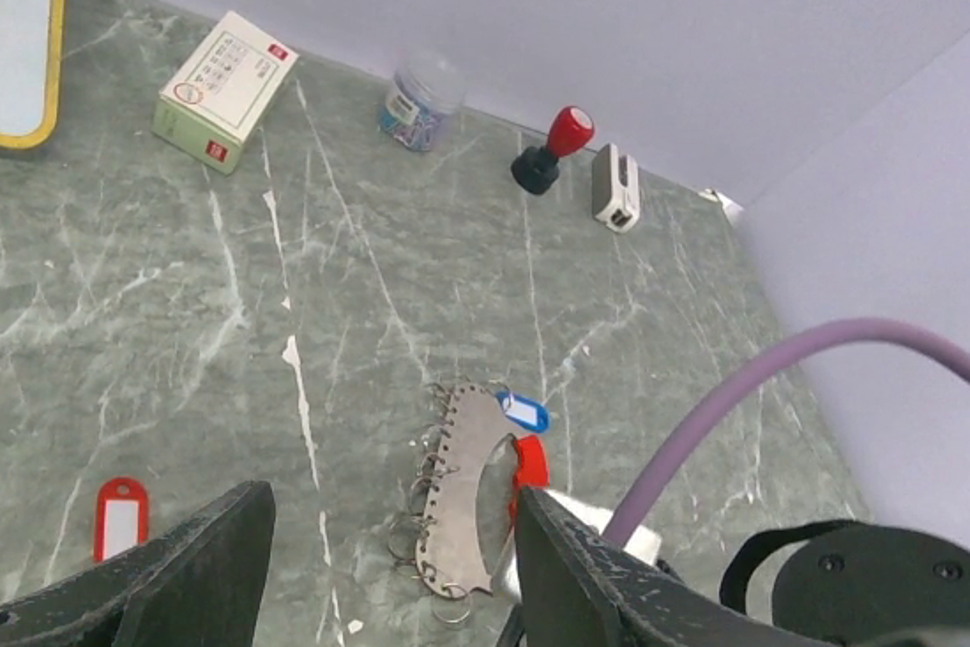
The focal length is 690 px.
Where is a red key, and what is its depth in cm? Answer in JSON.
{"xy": [115, 520], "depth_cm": 31.8}
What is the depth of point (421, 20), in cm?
58.6
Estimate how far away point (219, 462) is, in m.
0.361
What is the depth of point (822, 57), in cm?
69.3
